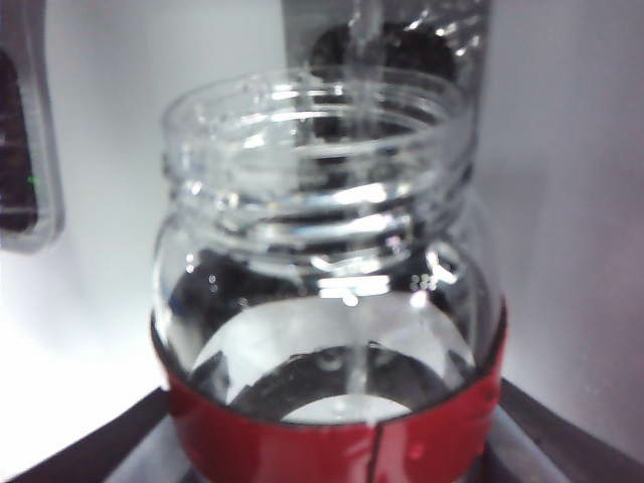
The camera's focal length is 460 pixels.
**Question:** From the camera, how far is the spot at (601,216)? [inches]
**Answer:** 3.7 in, roughly.

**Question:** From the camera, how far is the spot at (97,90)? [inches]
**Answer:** 4.8 in, roughly.

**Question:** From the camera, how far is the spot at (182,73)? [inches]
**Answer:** 4.4 in, roughly.

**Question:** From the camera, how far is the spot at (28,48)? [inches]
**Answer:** 4.5 in, roughly.

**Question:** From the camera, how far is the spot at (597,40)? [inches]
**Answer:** 3.2 in, roughly.

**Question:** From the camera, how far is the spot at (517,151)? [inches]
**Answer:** 3.8 in, roughly.

